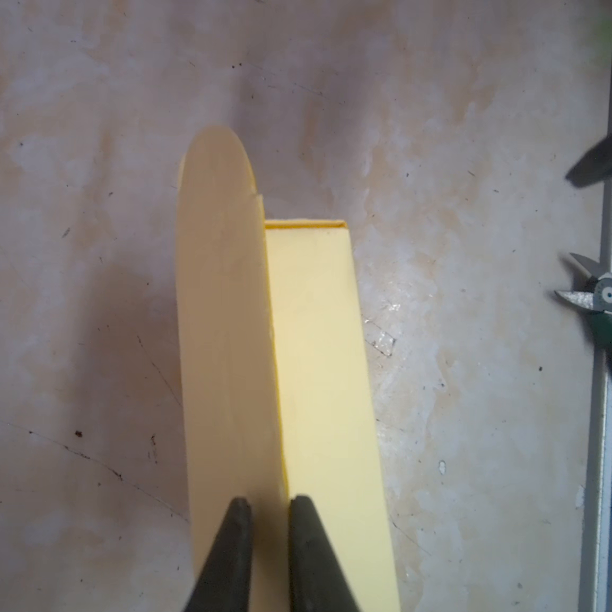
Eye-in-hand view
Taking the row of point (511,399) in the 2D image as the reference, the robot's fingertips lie below it.
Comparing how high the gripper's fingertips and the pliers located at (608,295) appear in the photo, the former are lower.
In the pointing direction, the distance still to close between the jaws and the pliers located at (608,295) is 0.163 m.
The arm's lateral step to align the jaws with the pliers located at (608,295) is 0.236 m right.
